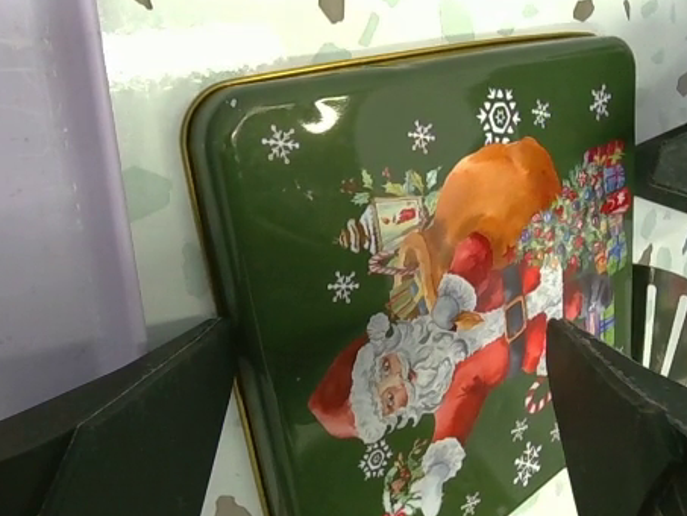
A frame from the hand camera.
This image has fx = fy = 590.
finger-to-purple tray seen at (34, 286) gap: 7.8 cm
